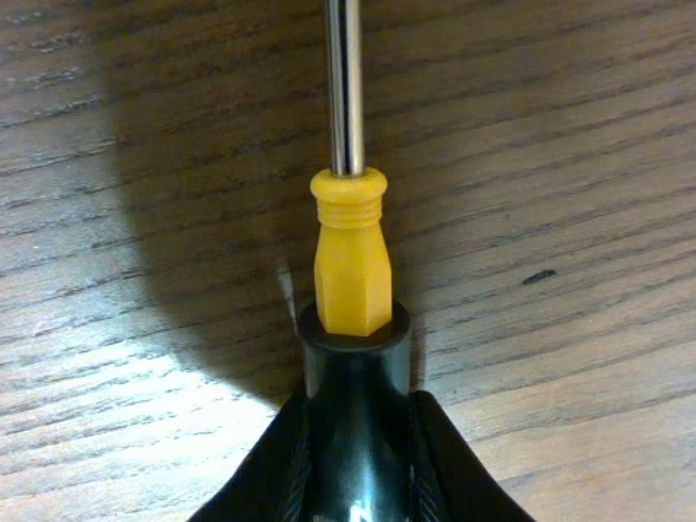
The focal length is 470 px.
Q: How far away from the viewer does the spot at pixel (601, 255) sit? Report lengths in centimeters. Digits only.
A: 8.8
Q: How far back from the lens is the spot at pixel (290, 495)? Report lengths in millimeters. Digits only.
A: 70
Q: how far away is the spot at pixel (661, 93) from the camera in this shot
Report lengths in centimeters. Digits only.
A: 7.4
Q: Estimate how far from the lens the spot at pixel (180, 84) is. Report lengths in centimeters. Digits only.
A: 6.5
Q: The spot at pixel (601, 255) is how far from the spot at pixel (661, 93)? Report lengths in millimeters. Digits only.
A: 30
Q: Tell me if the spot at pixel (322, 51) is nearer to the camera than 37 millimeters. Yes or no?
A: no
